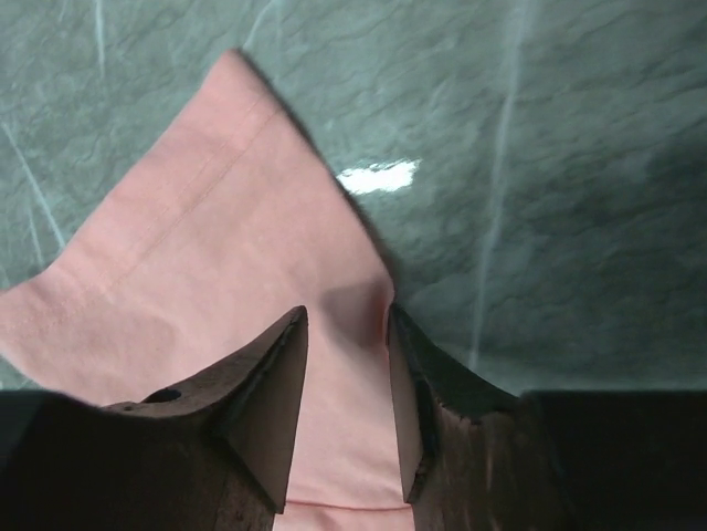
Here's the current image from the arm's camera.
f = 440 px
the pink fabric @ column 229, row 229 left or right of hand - left
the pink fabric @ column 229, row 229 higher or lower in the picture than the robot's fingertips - higher
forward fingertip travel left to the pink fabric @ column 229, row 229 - 1.3 inches
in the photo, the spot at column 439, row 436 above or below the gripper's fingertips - below
